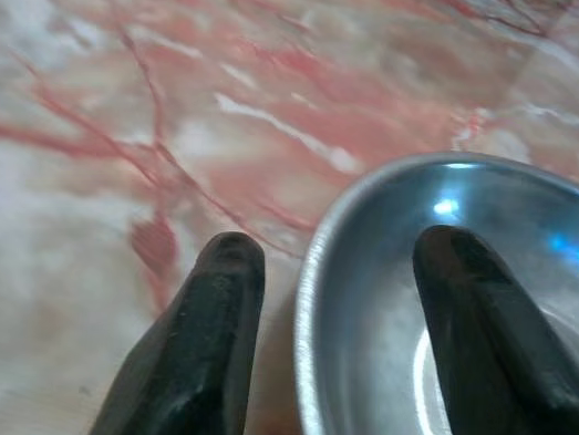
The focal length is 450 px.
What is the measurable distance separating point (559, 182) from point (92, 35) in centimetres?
22.6

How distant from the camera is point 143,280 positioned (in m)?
0.142

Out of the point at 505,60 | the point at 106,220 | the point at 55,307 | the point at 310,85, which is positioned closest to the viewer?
the point at 55,307

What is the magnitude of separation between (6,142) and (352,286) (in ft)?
0.436

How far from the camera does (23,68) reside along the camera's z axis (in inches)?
7.64

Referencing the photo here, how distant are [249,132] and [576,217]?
0.148 metres

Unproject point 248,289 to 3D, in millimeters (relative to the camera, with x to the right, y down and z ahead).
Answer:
(-7, 13, 80)

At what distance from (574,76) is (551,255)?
302 millimetres

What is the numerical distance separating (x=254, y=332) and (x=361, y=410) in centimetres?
6.1

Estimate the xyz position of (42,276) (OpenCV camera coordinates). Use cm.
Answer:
(-7.2, 1.7, 13.4)

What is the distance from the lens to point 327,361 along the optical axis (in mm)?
120

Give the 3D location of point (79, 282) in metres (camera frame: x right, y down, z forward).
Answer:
(-0.062, 0.019, 0.136)

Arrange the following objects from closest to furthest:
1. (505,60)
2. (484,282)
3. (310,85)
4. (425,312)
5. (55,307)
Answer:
(484,282) < (425,312) < (55,307) < (310,85) < (505,60)

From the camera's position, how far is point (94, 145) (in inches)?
6.87

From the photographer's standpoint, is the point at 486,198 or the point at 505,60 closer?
the point at 486,198

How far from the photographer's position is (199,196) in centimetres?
17.2

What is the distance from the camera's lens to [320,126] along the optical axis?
224 mm

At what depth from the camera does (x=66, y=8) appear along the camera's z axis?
23.2 cm

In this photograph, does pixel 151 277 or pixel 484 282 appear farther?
pixel 151 277

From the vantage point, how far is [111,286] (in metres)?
0.138

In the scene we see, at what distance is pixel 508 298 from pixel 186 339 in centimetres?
5.0

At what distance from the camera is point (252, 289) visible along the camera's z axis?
8.3cm

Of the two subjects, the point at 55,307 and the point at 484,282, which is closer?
the point at 484,282
